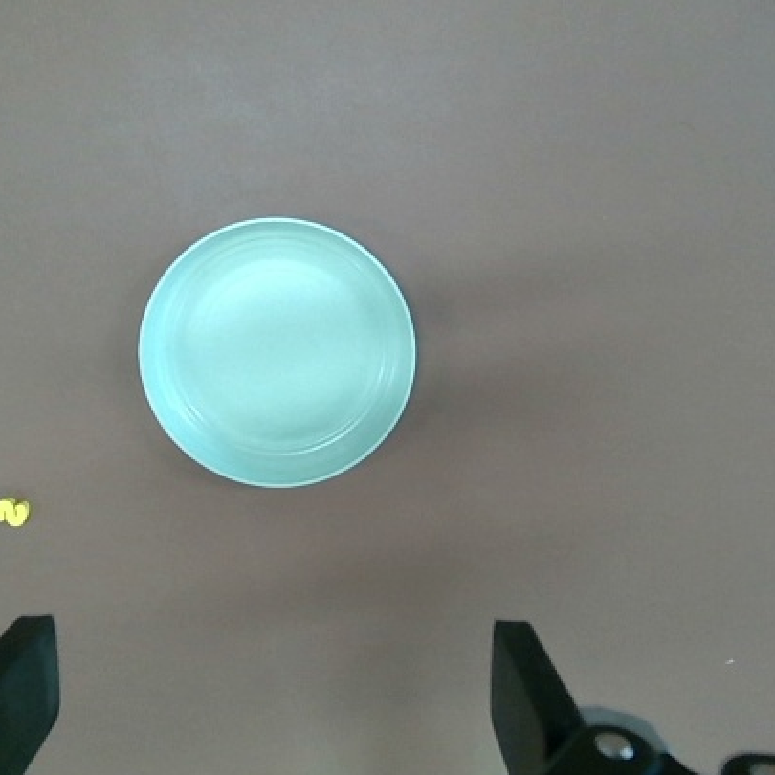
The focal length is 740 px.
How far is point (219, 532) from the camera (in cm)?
59.2
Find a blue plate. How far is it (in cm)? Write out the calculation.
Location: (278, 339)
Endpoints: (140, 353), (414, 353)
Size in pixels = 414 − 140 = 274 px
Actual size ≈ 19.7 cm
Distance = focal length × actual size / size in pixels = 740 × 19.7 / 274 = 53.2 cm
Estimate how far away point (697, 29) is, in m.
0.510
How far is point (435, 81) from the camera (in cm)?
51.5
